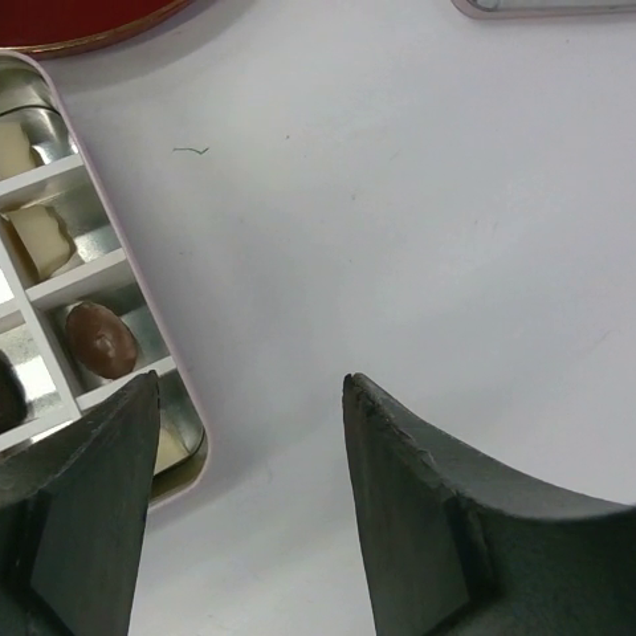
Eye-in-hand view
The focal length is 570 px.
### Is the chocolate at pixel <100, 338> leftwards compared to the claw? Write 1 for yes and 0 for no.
1

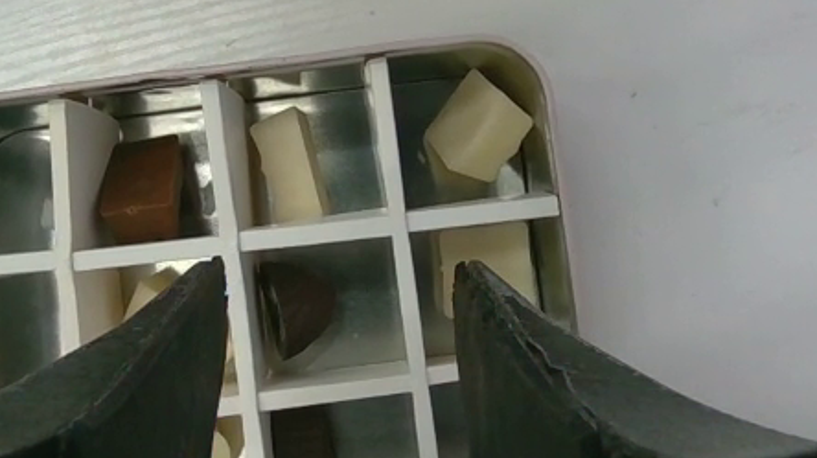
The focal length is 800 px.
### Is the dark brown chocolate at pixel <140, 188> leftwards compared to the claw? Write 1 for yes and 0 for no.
1

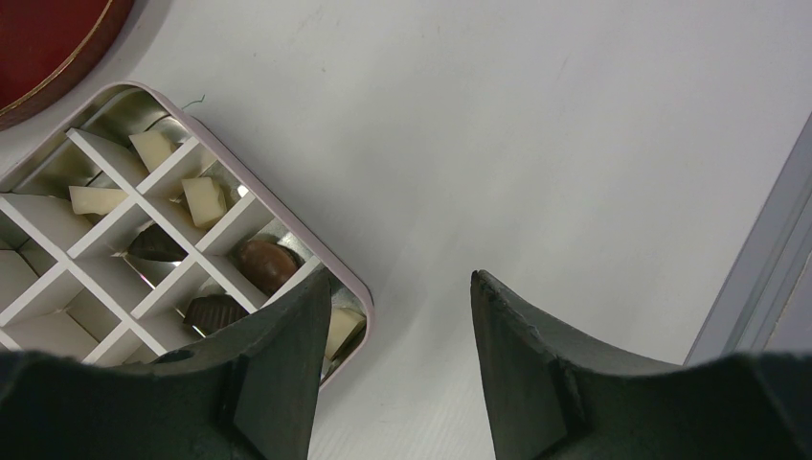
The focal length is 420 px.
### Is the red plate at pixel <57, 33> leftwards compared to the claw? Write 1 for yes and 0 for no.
1

